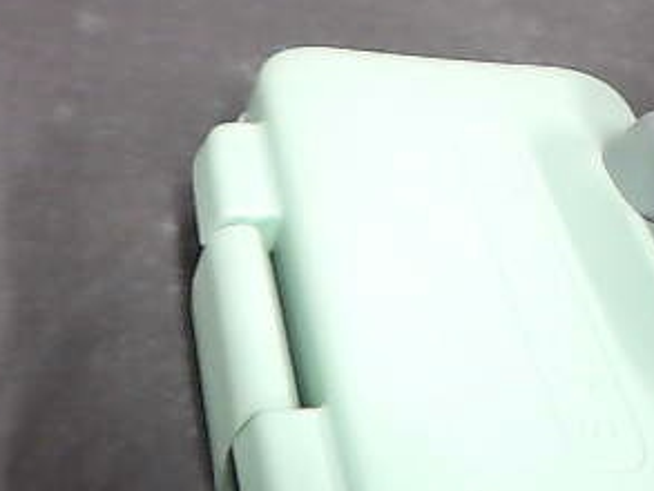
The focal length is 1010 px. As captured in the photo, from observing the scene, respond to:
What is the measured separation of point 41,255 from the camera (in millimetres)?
413

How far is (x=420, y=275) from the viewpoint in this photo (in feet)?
1.096

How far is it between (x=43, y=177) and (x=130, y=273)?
0.063 meters

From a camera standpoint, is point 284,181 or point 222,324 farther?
point 284,181

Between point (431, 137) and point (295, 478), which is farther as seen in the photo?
point (431, 137)

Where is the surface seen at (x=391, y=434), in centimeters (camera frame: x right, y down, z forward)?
(1.9, 5.5, 29.0)

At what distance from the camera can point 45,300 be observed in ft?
1.310

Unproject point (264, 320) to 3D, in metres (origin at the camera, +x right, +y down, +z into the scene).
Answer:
(-0.020, 0.024, 0.325)

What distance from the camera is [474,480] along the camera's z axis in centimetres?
28.5

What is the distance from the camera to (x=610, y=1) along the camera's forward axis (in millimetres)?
670

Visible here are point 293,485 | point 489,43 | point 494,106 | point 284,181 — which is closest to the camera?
point 293,485

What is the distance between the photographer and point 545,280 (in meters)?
0.346

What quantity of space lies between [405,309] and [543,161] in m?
0.104

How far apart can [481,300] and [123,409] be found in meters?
0.140

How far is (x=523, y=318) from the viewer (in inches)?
13.07

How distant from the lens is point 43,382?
374 mm

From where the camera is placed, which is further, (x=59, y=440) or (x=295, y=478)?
(x=59, y=440)

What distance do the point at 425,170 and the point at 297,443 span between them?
12.5 centimetres

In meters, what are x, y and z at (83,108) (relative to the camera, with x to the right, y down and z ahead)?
(-0.113, -0.064, 0.478)

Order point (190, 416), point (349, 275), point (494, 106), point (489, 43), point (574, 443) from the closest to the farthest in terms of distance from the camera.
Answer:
point (574, 443) → point (349, 275) → point (190, 416) → point (494, 106) → point (489, 43)

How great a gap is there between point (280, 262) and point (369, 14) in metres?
0.284

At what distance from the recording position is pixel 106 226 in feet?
1.418

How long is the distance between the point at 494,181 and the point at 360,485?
14.1 centimetres
